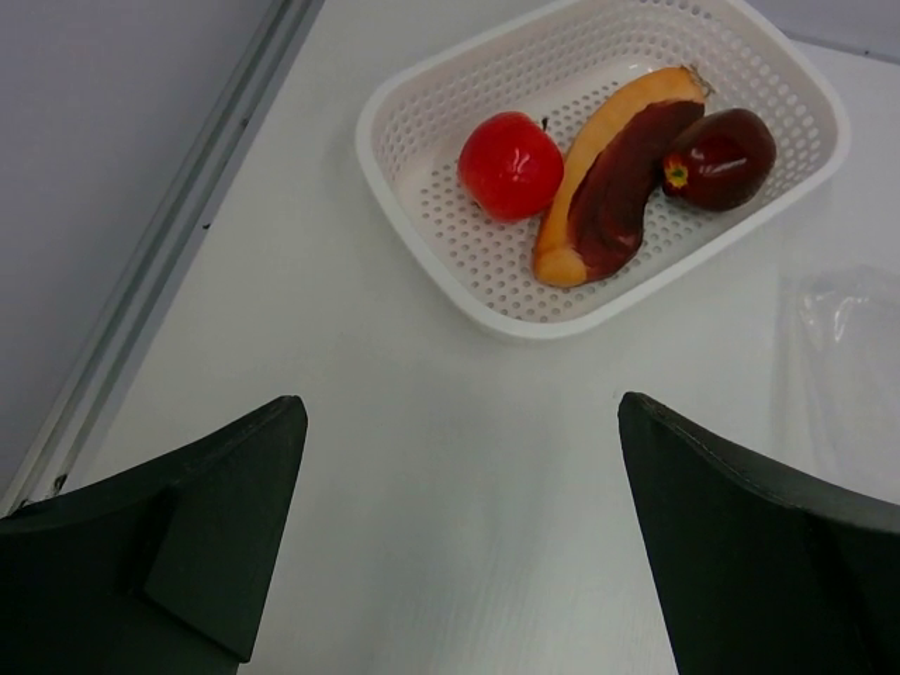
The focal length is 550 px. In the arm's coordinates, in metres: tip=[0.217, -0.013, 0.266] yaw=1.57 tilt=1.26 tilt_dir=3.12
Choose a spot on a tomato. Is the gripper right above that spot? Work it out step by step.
Tomato: pixel (511, 162)
Where the gripper would land: (439, 501)
Gap right in the picture ≈ 0.047 m
Gap up in the picture ≈ 0.233 m
Picture right, in the arm's axes = (cos(yaw), sin(yaw)) = (cos(1.57), sin(1.57)) = (0.001, 1.000)
Picture up, in the arm's axes = (-sin(yaw), cos(yaw)) = (-1.000, 0.001)
Move = gap right × picture right + gap up × picture up = 0.047 × (0.001, 1.000) + 0.233 × (-1.000, 0.001) = (-0.233, 0.047) m
Target = tip + move = (0.217, -0.013) + (-0.233, 0.047) = (-0.016, 0.034) m
Length of the move = √((-0.233)² + 0.047²) = 0.238 m
Lined up (within 0.02 m)? 0.238 ≥ 0.02, so no
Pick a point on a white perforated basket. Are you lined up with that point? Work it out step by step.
White perforated basket: pixel (551, 63)
Where the gripper would land: (439, 501)
Gap right in the picture ≈ 0.092 m
Gap up in the picture ≈ 0.368 m
Picture right, in the arm's axes = (cos(yaw), sin(yaw)) = (cos(1.57), sin(1.57)) = (0.001, 1.000)
Picture up, in the arm's axes = (-sin(yaw), cos(yaw)) = (-1.000, 0.001)
Move = gap right × picture right + gap up × picture up = 0.092 × (0.001, 1.000) + 0.368 × (-1.000, 0.001) = (-0.368, 0.092) m
Target = tip + move = (0.217, -0.013) + (-0.368, 0.092) = (-0.151, 0.079) m
Length of the move = √((-0.368)² + 0.092²) = 0.379 m
Lined up (within 0.02 m)? 0.379 ≥ 0.02, so no
